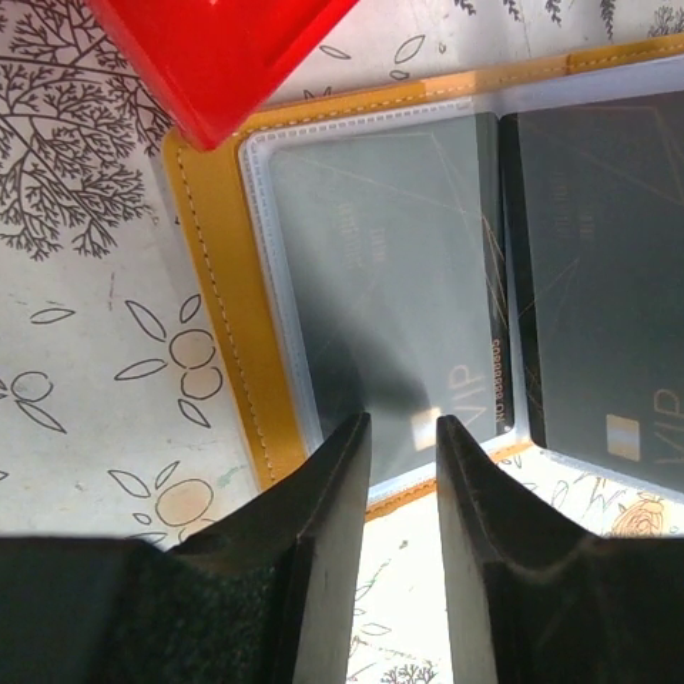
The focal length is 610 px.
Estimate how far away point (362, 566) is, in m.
0.168
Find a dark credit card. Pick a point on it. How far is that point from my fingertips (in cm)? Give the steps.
Where the fingertips would meet: at (403, 425), depth: about 14.9 cm
Dark credit card: at (629, 170), depth: about 12.1 cm
Ahead = object depth - fingertip depth = 12.1 - 14.9 = -2.8 cm
Right of the fingertips: about 4.5 cm
Down from the fingertips: about -5.4 cm
Total distance = sqrt(ahead^2 + right^2 + down^2) = sqrt((-2.8)^2 + 4.5^2 + (-5.4)^2) = 7.6 cm
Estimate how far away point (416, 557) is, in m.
0.176
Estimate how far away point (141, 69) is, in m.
0.084
